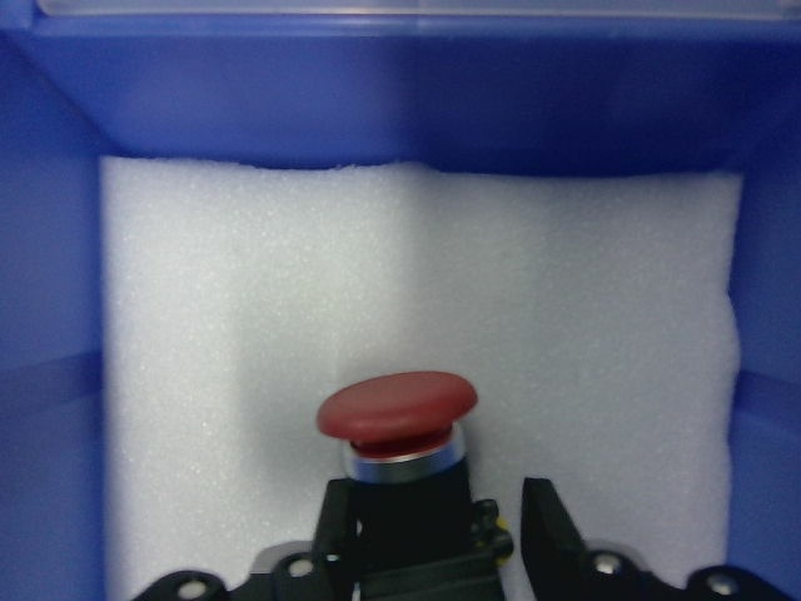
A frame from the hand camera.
The red button seen at (398,413) measures 1.8 cm across.
Tip to tip, the red button seen at (398,413) measures about 3.5 cm.
In this image, the depth of the red button seen at (398,413) is roughly 12.0 cm.
